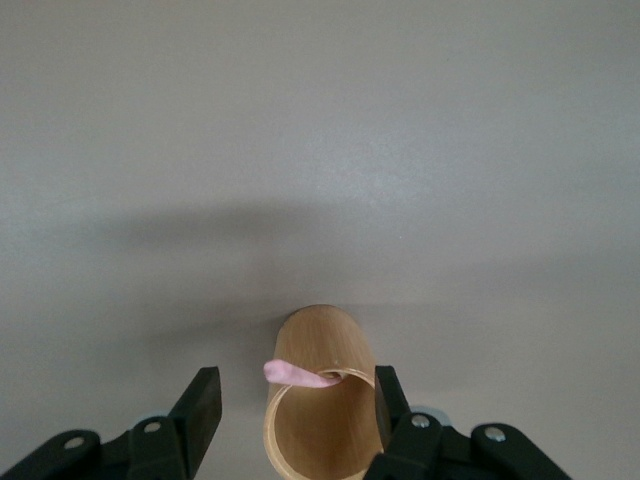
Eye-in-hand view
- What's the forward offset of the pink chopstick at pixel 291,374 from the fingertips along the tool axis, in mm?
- ~68 millimeters
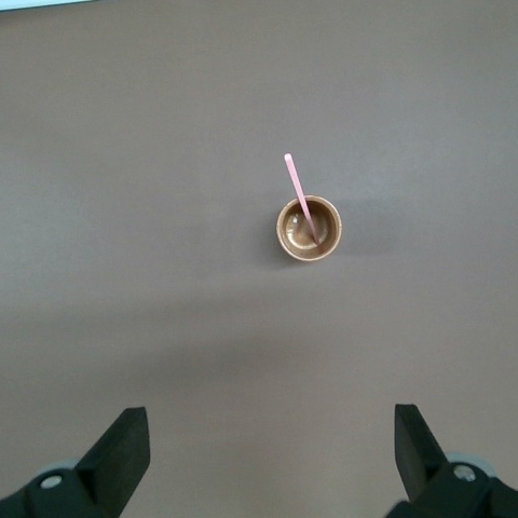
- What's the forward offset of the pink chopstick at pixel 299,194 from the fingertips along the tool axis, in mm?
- ~361 millimeters
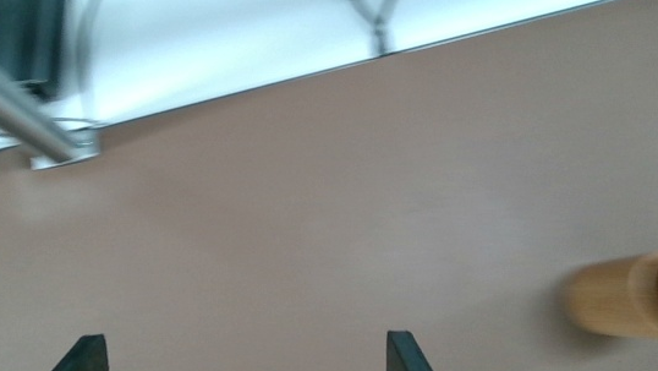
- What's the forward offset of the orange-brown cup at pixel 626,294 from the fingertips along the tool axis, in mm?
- ~269 millimeters
